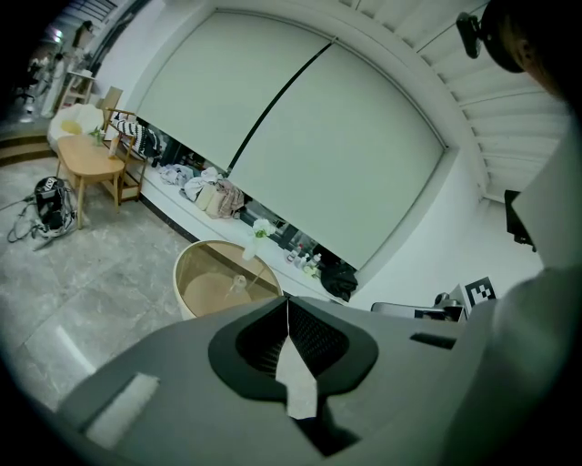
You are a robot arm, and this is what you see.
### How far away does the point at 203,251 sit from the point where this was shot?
I'd say 76.5 centimeters.

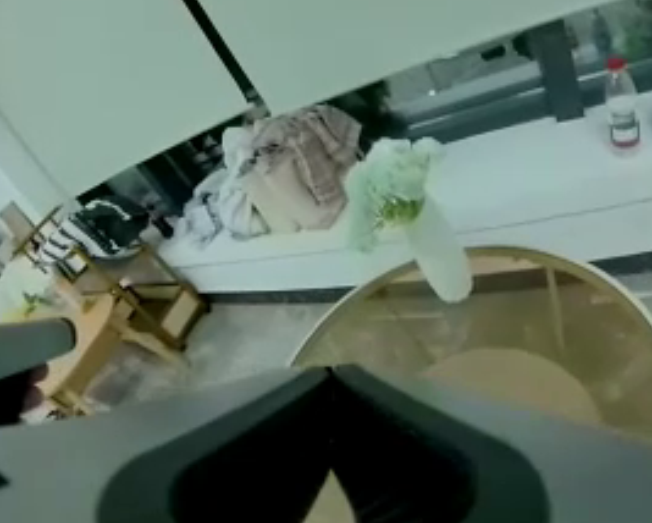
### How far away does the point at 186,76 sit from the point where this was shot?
I'd say 106.1 centimeters.

